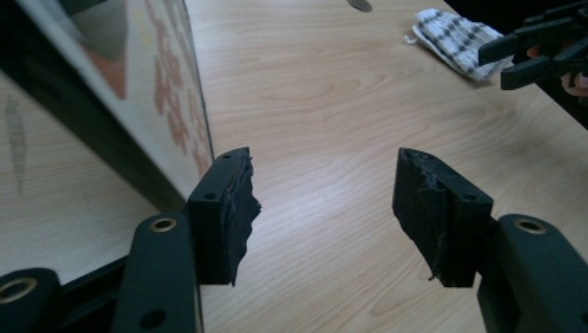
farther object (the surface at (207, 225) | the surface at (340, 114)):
the surface at (340, 114)
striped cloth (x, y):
(450, 38)
